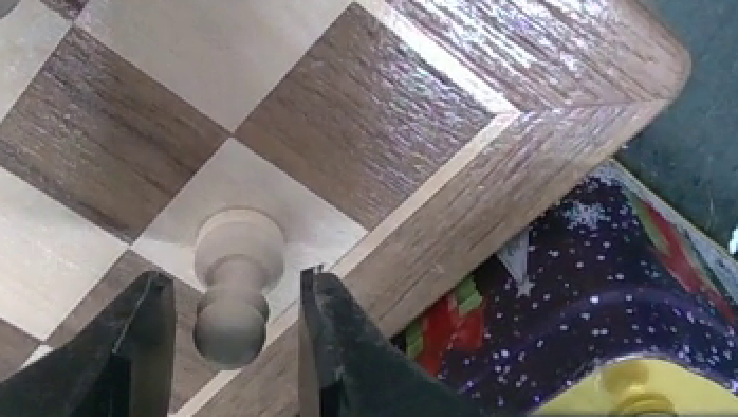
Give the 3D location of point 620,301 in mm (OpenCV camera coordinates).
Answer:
(38, 14, 146)

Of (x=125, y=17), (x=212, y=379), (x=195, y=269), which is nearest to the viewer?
(x=125, y=17)

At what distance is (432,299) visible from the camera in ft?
0.561

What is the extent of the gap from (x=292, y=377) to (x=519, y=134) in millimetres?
66

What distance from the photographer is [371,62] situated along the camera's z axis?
0.143 meters

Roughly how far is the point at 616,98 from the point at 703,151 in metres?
0.046

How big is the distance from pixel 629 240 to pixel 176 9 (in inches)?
3.30

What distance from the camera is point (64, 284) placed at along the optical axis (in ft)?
0.538

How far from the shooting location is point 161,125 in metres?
0.147

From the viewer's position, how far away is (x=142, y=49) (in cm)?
13.9

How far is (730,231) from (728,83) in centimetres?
3.6

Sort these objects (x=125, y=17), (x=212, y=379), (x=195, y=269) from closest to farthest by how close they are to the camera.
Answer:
1. (x=125, y=17)
2. (x=195, y=269)
3. (x=212, y=379)

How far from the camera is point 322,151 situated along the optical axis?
152 mm

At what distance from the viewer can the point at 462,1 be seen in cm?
13.8

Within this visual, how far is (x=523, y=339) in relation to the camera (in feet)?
0.501

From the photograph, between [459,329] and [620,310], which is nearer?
[620,310]

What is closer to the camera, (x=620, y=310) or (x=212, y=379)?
(x=620, y=310)

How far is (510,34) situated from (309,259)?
53 mm

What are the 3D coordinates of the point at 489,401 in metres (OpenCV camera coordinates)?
(0.019, 0.031, 0.150)

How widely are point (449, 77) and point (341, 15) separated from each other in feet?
0.066

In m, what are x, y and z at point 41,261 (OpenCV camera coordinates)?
(-0.059, 0.010, 0.161)

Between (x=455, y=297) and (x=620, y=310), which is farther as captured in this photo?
(x=455, y=297)

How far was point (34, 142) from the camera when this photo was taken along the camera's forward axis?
0.147 m
